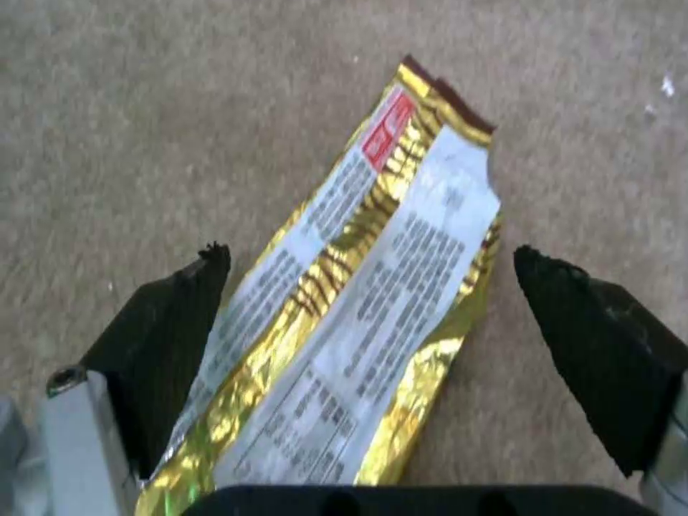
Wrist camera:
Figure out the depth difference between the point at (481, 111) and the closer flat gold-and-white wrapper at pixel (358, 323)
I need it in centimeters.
5.8 cm.

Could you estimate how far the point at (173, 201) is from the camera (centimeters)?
14.6 cm.

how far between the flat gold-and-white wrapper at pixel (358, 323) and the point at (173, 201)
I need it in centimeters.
8.7 cm.

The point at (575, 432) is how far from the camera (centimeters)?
13.0 cm.

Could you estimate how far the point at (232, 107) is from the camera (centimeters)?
16.7 cm.

